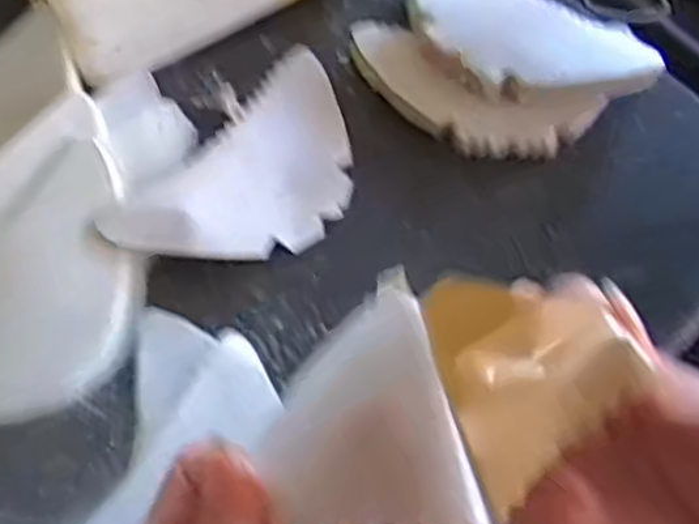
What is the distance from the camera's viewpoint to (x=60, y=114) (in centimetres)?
39.8

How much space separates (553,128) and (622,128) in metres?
0.046

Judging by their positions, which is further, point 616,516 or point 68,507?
point 68,507

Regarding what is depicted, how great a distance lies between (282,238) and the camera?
1.319 feet

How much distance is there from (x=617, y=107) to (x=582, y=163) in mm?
40

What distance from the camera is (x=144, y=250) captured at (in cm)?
38.7

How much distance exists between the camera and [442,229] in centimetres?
41.6

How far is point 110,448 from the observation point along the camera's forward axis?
1.181 feet

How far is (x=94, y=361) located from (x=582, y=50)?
0.951ft

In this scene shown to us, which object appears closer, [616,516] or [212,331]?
[616,516]

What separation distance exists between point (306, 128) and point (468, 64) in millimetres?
91

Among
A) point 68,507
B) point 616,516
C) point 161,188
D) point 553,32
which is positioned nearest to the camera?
point 616,516

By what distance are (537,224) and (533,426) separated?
204mm

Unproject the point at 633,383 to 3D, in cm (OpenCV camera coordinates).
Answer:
(7.9, 3.3, 24.2)

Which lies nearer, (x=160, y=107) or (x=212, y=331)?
(x=212, y=331)

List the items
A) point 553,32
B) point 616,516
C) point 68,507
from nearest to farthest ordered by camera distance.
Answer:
point 616,516 < point 68,507 < point 553,32

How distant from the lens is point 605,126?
444mm

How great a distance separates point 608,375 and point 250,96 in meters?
0.263

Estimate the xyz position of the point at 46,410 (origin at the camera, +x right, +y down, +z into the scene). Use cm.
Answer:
(-13.1, 6.3, 36.3)

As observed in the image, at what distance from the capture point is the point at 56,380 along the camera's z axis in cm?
36.7

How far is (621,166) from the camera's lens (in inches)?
17.38

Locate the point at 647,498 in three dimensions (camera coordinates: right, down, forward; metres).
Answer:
(0.094, 0.074, 0.277)

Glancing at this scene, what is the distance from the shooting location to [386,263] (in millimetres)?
403
